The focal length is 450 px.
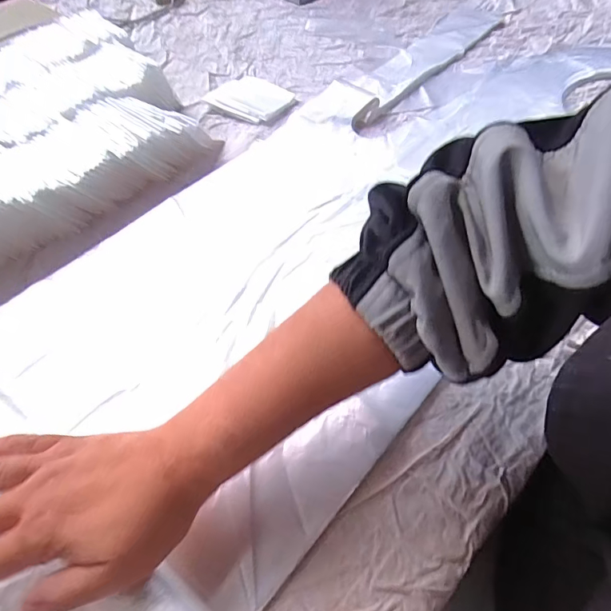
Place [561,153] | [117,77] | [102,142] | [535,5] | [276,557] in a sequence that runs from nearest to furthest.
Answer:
1. [561,153]
2. [276,557]
3. [102,142]
4. [117,77]
5. [535,5]

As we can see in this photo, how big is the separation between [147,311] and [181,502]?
0.19 m

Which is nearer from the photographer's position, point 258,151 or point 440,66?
point 258,151

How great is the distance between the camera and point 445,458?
1.005 ft

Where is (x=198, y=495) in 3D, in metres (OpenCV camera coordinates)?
(-0.055, 0.098, 0.232)

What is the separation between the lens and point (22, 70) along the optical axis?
0.50 metres

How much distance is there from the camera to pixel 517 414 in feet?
1.07

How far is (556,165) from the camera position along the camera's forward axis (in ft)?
0.71

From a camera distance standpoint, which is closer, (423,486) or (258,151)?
(423,486)

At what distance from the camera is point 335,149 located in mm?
497

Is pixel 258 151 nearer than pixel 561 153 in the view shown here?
No

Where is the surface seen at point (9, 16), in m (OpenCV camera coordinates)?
(-0.467, -0.455, 0.706)

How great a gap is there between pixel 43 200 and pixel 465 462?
1.316ft

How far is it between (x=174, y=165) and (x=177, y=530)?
1.210ft

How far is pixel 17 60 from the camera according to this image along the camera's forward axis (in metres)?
0.52

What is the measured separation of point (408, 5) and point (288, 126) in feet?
1.25

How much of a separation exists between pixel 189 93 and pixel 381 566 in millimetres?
559

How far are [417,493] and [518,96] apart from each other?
0.47 meters

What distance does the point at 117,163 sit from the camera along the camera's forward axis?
42.4 centimetres

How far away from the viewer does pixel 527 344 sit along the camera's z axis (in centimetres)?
24.3

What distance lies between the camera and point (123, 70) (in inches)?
19.69

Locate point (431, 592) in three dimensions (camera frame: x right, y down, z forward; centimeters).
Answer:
(7.5, 17.1, 26.8)

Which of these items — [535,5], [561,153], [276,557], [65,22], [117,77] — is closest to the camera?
[561,153]
